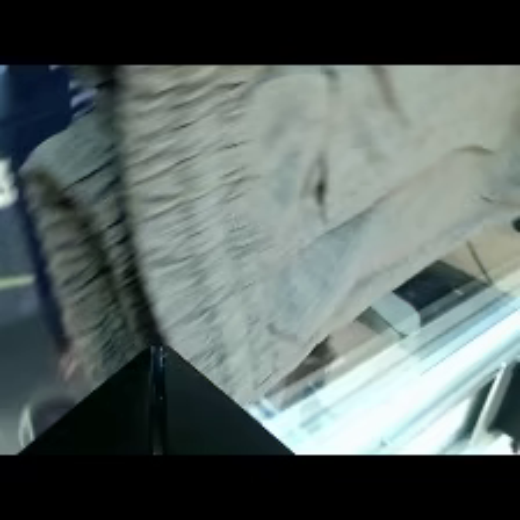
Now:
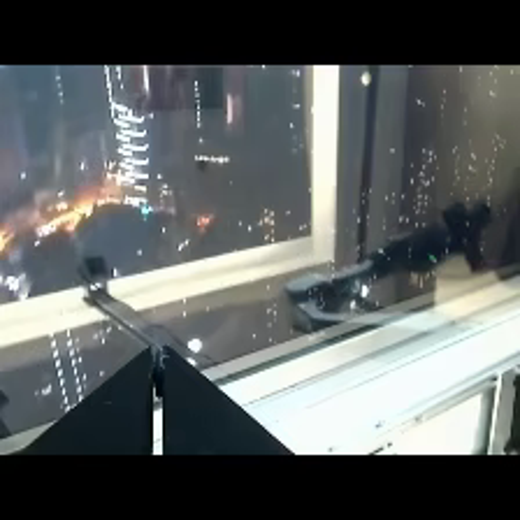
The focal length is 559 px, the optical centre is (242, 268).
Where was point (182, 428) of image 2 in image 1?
on the gripper
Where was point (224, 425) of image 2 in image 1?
on the gripper
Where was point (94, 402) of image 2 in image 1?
on the gripper
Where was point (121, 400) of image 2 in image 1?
on the gripper
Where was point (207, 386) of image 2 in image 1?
on the gripper
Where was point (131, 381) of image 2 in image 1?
on the gripper
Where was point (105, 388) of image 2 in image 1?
on the gripper
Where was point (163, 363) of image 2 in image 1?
on the gripper
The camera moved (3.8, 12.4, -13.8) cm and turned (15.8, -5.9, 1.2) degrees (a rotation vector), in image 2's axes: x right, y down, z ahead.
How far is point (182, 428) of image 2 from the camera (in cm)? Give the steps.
In image 1: it moves with the camera, so can't triangulate
Depth ≈ 10.9 cm
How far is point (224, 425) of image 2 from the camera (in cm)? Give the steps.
In image 1: it moves with the camera, so can't triangulate
Depth ≈ 11.0 cm
